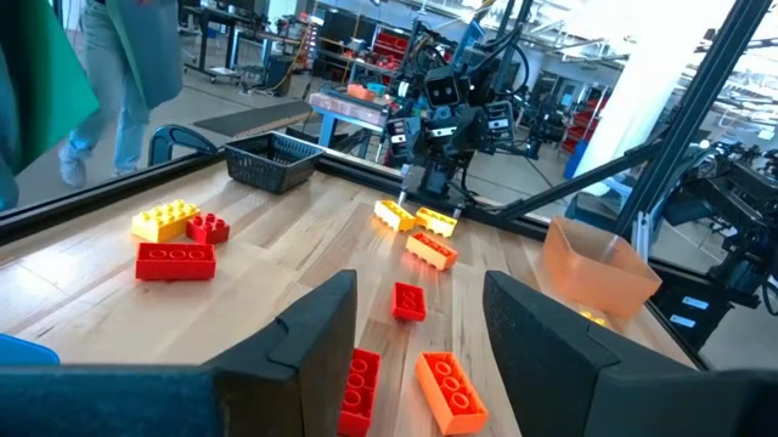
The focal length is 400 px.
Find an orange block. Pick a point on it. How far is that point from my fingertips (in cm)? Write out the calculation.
Where the fingertips would meet: pixel (428, 291), depth: about 11.0 cm
Orange block: pixel (460, 413), depth: about 28.5 cm
Ahead = object depth - fingertip depth = 28.5 - 11.0 = 17.5 cm
Right of the fingertips: about 3.9 cm
Down from the fingertips: about 12.0 cm
Total distance = sqrt(ahead^2 + right^2 + down^2) = sqrt(17.5^2 + 3.9^2 + 12.0^2) = 21.6 cm
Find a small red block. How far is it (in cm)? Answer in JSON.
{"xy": [207, 228], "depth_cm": 42.7}
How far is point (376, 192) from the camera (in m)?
0.756
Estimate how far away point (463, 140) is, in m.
0.623
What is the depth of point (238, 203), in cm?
54.7
